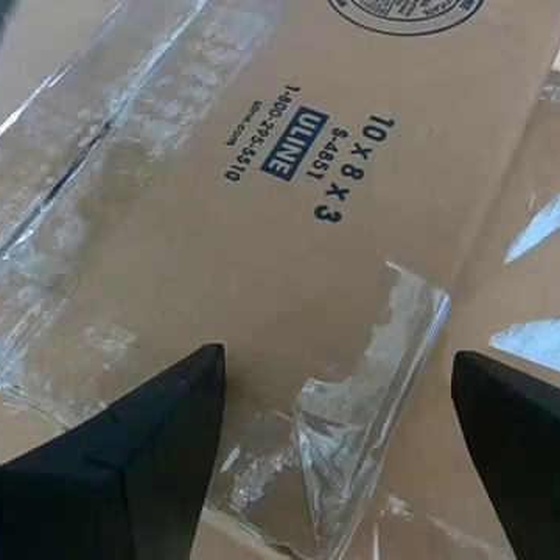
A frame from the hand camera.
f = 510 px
What's the distance from my viewpoint to the crumpled tape strip at (378,358)?
1. 6.6 cm
2. 18.8 cm
3. 11.2 cm
3
State the lateral offset of the crumpled tape strip at (378,358) with respect to the gripper tips.
right: 1.1 cm
In the wrist cam view, is the crumpled tape strip at (378,358) up or down from where the gripper points, and by how much?
up: 0.2 cm
